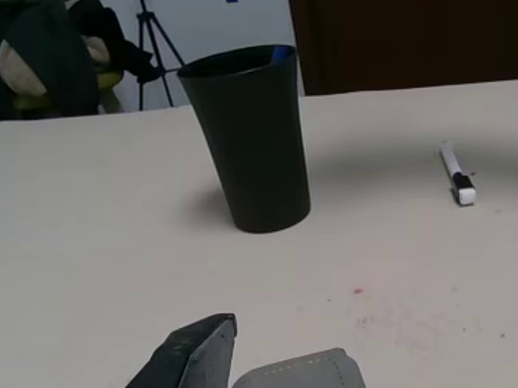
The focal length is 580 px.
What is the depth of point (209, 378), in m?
0.103
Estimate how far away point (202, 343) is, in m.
0.102
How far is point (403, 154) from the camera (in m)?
0.503
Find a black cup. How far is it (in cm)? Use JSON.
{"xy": [240, 90], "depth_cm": 35.0}
